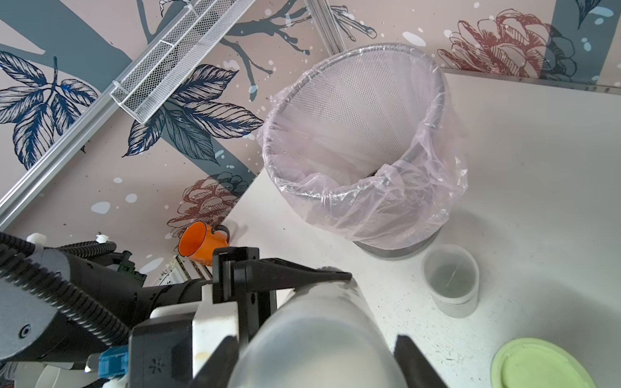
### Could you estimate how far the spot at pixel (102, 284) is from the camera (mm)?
Its depth is about 175 mm.

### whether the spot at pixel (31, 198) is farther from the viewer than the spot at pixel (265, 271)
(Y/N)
Y

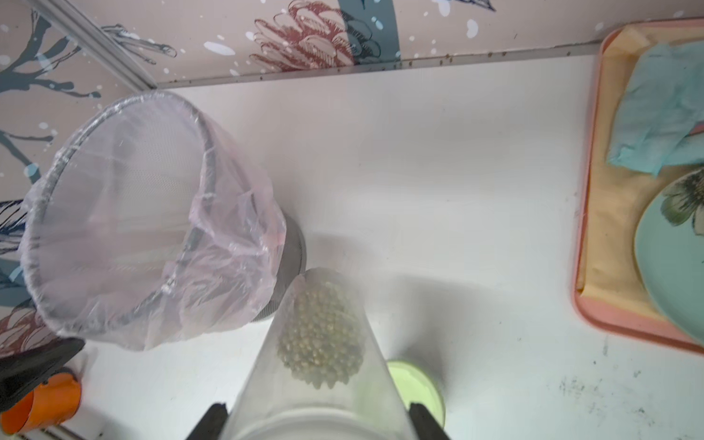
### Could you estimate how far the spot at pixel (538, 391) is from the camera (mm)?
Its depth is about 387 mm.

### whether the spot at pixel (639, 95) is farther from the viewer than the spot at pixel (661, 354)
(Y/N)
Y

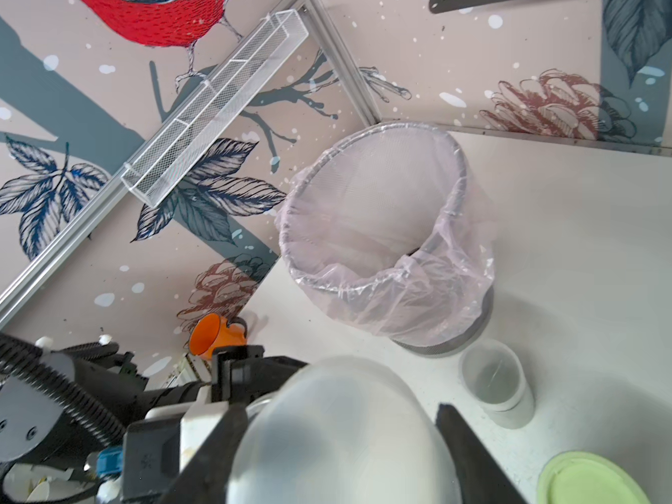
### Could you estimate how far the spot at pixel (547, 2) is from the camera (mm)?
Its depth is about 481 mm.

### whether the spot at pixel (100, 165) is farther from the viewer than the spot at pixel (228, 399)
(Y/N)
Y

